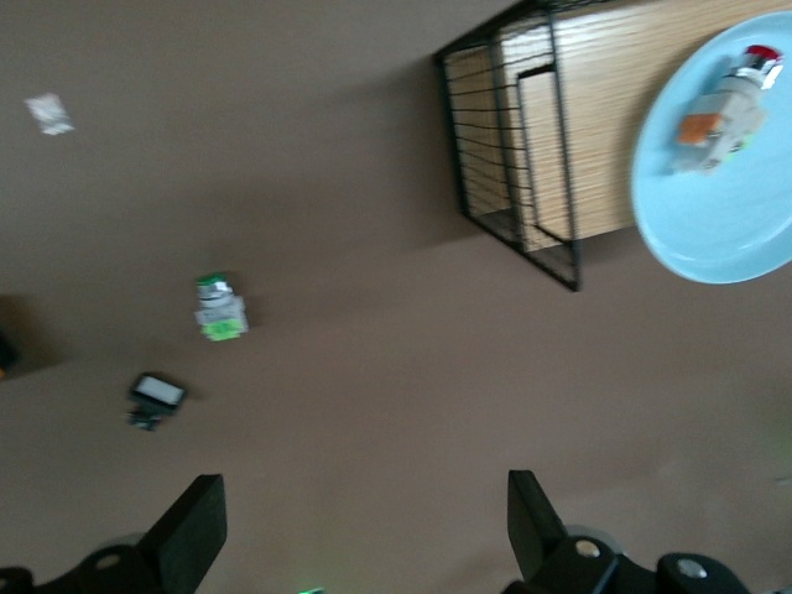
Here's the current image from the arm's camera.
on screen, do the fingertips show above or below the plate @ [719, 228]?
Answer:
Below
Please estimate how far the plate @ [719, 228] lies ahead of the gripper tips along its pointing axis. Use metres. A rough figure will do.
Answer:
Around 0.22 metres
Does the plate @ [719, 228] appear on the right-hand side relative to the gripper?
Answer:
Yes
